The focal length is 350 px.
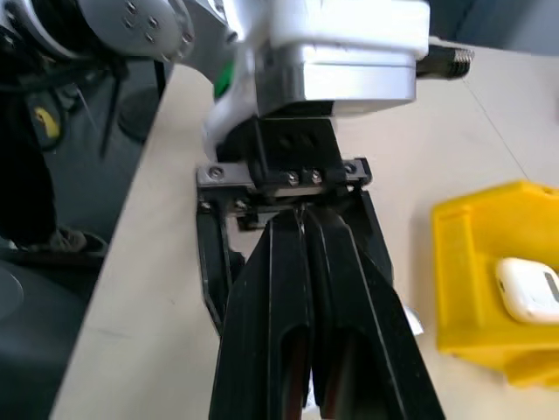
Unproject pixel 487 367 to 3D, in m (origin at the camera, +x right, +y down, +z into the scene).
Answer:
(0.146, 0.109, 0.234)

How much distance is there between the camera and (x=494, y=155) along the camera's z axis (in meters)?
0.397

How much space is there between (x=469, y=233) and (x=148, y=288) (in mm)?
234

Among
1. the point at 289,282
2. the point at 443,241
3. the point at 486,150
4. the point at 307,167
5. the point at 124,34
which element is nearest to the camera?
the point at 289,282

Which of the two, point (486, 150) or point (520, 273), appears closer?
point (520, 273)

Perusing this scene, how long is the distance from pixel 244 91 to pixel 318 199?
53mm

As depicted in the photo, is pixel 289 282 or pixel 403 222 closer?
pixel 289 282

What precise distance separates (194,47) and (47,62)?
116mm

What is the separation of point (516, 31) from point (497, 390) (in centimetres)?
100.1

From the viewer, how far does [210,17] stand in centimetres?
17.1

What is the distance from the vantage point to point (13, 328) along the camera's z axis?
0.296 m

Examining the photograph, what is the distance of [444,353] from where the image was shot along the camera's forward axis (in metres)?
0.223

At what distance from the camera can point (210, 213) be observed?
13.3 centimetres

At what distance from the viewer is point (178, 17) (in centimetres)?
17.3

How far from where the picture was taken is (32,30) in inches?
8.09

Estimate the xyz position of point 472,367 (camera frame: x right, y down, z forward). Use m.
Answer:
(0.135, 0.109, 0.233)

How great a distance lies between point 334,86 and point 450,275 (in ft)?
0.681

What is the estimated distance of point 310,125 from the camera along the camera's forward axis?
136 millimetres

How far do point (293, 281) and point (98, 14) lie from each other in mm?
191

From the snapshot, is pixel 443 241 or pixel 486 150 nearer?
pixel 443 241

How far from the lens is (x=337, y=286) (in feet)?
0.203

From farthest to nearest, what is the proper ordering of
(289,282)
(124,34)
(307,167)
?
(124,34)
(307,167)
(289,282)

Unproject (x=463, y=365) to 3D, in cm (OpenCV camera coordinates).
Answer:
(12.9, 10.8, 23.3)
